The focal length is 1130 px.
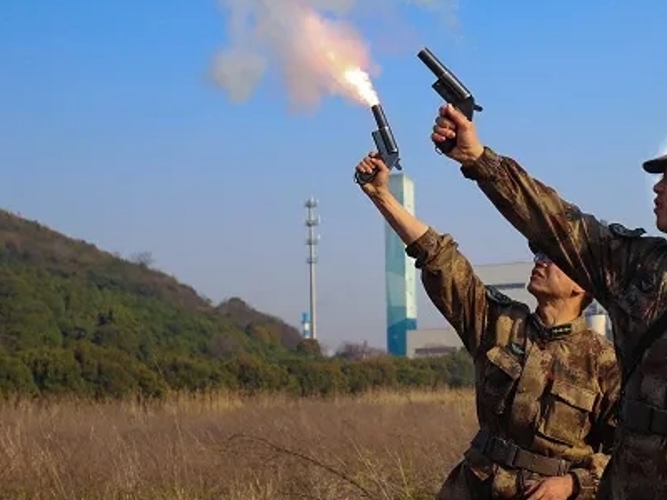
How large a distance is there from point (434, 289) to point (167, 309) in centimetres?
4478

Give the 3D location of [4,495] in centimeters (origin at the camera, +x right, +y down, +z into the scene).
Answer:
(-315, 235, 1069)

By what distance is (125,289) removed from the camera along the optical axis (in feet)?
173

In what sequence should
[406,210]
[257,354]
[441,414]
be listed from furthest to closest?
[257,354] > [441,414] > [406,210]

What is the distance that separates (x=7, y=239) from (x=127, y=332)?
19214mm

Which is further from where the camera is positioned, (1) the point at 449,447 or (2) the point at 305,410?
(2) the point at 305,410

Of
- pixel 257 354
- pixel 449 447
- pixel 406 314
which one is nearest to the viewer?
pixel 449 447

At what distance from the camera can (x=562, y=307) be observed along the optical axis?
13.0 feet

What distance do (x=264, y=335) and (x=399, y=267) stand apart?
52.0 feet

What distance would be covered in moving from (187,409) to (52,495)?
8000 mm

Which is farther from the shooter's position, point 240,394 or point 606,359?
point 240,394

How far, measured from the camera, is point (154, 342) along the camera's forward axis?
3990cm

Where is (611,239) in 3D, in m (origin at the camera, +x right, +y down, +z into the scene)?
(0.80, -0.03, 3.28)

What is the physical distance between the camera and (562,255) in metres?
3.31

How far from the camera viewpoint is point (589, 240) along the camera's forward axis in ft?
10.8

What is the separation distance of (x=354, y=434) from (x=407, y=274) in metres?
50.8

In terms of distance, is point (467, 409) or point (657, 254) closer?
point (657, 254)

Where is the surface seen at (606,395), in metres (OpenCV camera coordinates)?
(0.95, 0.51, 3.93)

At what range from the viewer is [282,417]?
632 inches

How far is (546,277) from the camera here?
3995 mm

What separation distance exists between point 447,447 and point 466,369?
1030 inches

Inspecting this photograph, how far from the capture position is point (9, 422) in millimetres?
15109

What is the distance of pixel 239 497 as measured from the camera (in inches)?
402
